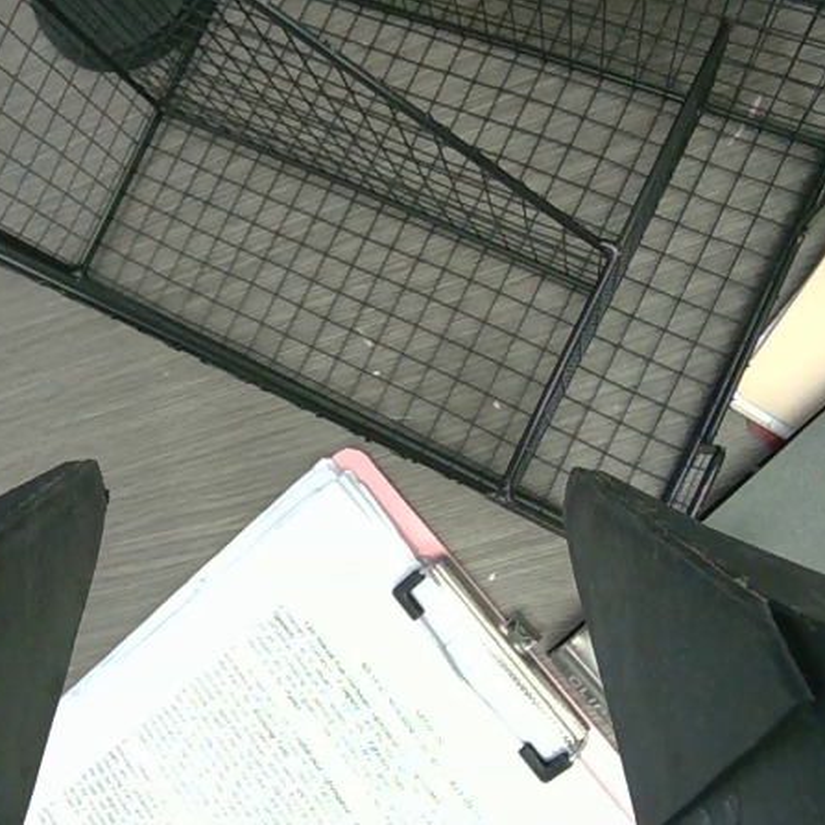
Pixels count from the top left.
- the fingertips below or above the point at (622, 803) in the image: above
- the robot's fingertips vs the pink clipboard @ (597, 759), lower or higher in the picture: higher
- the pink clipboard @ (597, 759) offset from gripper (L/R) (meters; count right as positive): 0.102
